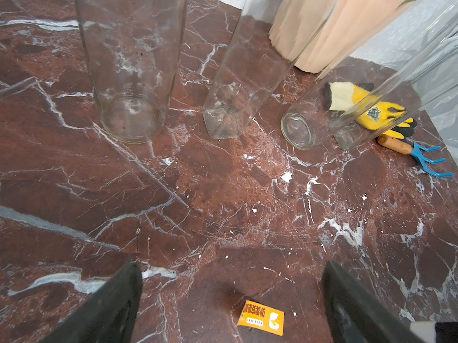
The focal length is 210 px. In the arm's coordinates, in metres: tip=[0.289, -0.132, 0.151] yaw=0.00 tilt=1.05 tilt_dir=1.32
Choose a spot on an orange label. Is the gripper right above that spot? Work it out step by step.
Orange label: pixel (260, 317)
Where the gripper would land: (173, 280)
Error right in the picture ≈ 0.095 m
Error up in the picture ≈ -0.032 m
Picture right, in the arm's axes = (cos(yaw), sin(yaw)) = (cos(0.00), sin(0.00)) = (1.000, 0.000)
Picture up, in the arm's axes = (-sin(yaw), cos(yaw)) = (0.000, 1.000)
Move = error right * picture right + error up * picture up = 0.095 * (1.000, 0.000) + (-0.032) * (0.000, 1.000) = (0.095, -0.032) m
Target = tip + move = (0.289, -0.132) + (0.095, -0.032) = (0.384, -0.164) m
Length of the move = sqrt(0.095^2 + (-0.032)^2) = 0.100 m
Lined up (within 0.02 m)? 0.100 >= 0.02, so no
